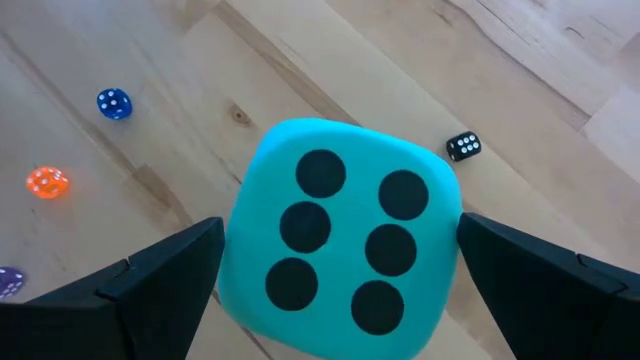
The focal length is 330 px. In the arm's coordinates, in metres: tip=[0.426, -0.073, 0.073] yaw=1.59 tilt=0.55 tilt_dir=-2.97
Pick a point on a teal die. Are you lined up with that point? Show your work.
Teal die: at (340, 240)
Going straight down, the gripper lands at: (349, 234)
Error right in the image ≈ -0.003 m
Error up in the image ≈ -0.003 m
Image right, in the arm's axes = (cos(yaw), sin(yaw)) = (cos(1.59), sin(1.59)) = (-0.019, 1.000)
Image up, in the arm's axes = (-sin(yaw), cos(yaw)) = (-1.000, -0.019)
Move = error right × image right + error up × image up = -0.003 × (-0.019, 1.000) + (-0.003) × (-1.000, -0.019) = (0.003, -0.003) m
Goal = tip + move = (0.426, -0.073) + (0.003, -0.003) = (0.429, -0.076) m
Length of the move = √(0.003² + (-0.003)²) = 0.004 m
Lined up (within 0.02 m)? 0.004 < 0.02, so yes
